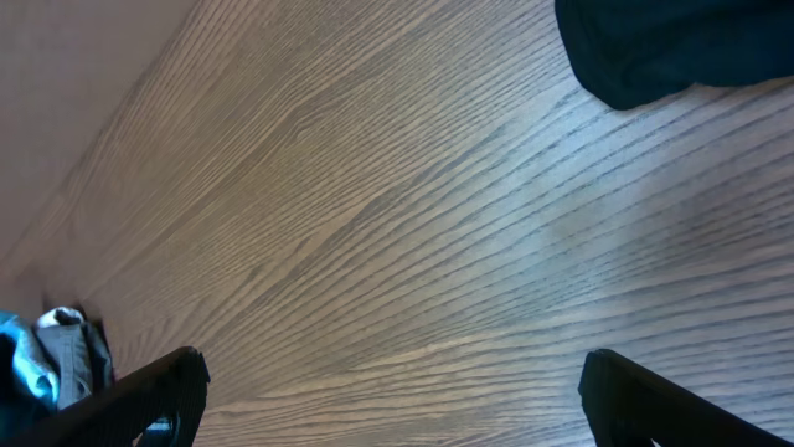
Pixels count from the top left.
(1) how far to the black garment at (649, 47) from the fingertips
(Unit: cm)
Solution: 19.3 cm
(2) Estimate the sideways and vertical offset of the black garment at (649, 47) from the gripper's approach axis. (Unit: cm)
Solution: right 12.1 cm / up 6.8 cm
